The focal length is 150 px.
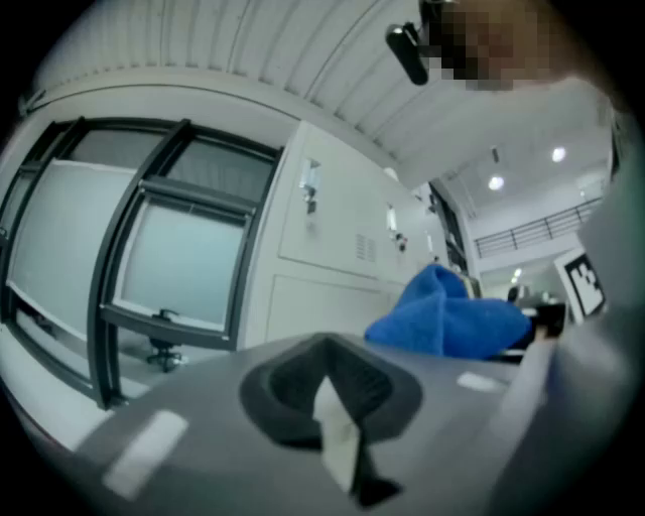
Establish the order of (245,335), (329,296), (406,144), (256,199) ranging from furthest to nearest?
(406,144)
(256,199)
(329,296)
(245,335)

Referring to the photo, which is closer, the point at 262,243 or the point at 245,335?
the point at 245,335

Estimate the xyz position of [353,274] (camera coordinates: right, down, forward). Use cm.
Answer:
(6.6, 3.8, 32.8)

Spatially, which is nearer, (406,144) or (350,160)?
(350,160)

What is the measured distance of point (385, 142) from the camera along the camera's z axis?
4.337ft

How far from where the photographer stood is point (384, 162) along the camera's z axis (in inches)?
57.67

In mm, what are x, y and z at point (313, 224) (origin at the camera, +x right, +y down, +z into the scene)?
(-19, -69, 307)

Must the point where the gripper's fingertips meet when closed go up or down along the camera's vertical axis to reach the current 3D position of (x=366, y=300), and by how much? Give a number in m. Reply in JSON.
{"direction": "down", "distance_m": 0.045}

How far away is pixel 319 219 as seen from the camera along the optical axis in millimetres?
317

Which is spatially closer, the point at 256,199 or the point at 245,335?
the point at 245,335

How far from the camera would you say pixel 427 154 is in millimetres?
1266

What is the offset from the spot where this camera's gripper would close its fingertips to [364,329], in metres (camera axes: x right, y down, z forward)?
(0.082, 0.105, 0.202)

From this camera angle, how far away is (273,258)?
25.0 cm

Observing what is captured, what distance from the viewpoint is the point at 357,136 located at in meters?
1.244

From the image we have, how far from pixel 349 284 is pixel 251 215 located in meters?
0.876

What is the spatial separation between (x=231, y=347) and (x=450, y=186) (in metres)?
6.203

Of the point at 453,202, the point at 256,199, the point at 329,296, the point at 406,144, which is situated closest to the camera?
the point at 329,296

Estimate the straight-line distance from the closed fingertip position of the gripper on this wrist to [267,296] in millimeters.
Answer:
156

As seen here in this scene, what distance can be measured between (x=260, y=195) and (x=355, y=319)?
3.796ft

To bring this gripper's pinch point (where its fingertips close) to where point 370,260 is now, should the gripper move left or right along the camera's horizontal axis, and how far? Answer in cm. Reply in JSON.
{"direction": "right", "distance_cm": 10.8}

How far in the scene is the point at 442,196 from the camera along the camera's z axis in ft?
12.995

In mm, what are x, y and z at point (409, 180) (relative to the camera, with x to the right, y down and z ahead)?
(1032, -920, 1567)

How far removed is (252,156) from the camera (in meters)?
1.139

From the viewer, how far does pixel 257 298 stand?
222 mm

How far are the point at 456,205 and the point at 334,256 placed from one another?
6.107m

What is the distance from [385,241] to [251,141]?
141.2 centimetres

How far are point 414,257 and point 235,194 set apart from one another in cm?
120.6
